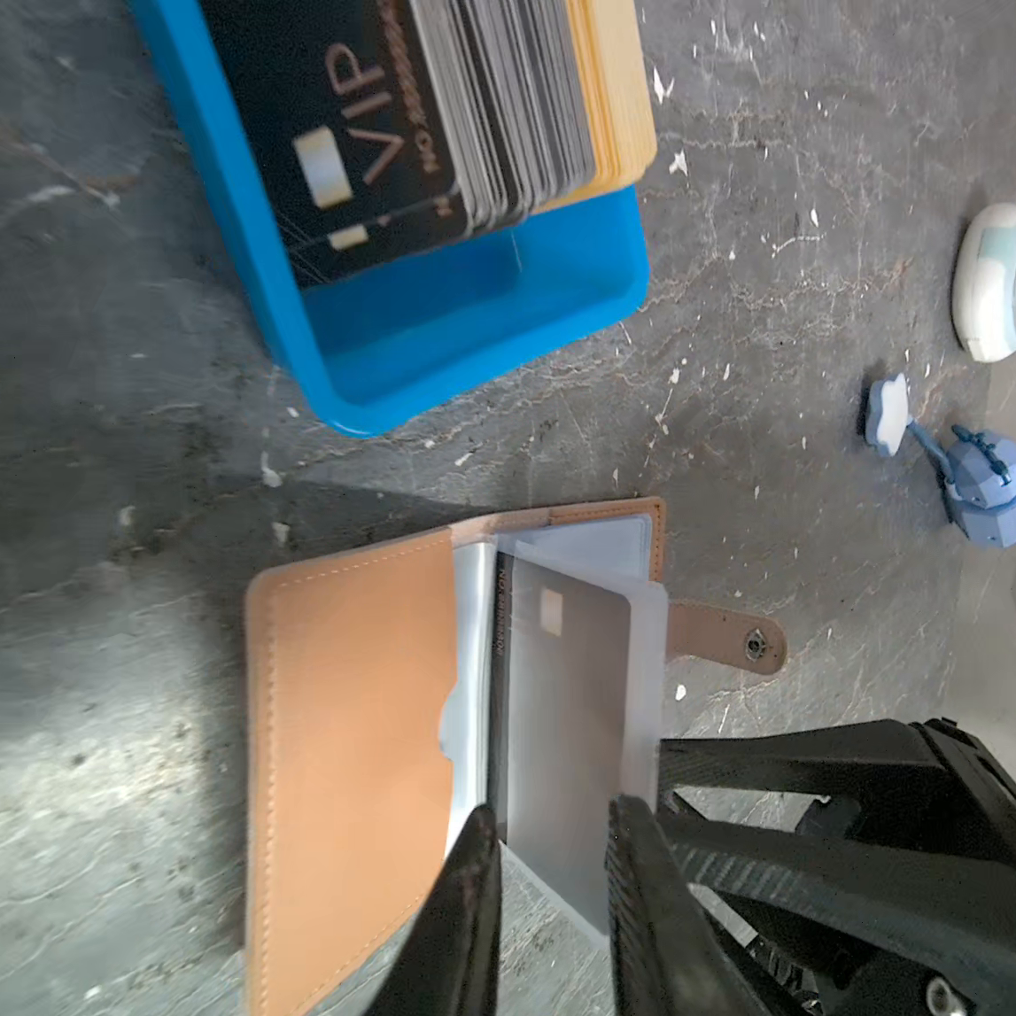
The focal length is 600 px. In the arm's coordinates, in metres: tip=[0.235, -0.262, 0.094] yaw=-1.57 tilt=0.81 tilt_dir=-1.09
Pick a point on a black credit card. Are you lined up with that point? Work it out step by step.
Black credit card: at (327, 72)
Where the gripper would land, going straight down: (362, 703)
Error right in the image ≈ -0.012 m
Error up in the image ≈ 0.119 m
Image right, in the arm's axes = (cos(yaw), sin(yaw)) = (cos(-1.57), sin(-1.57)) = (0.001, -1.000)
Image up, in the arm's axes = (-sin(yaw), cos(yaw)) = (1.000, 0.001)
Move = error right · image right + error up · image up = -0.012 · (0.001, -1.000) + 0.119 · (1.000, 0.001) = (0.119, 0.012) m
New position = tip + move = (0.235, -0.262) + (0.119, 0.012) = (0.354, -0.250) m
Distance to move = √(0.119² + 0.012²) = 0.120 m
Lined up (within 0.02 m)? 0.120 ≥ 0.02, so no
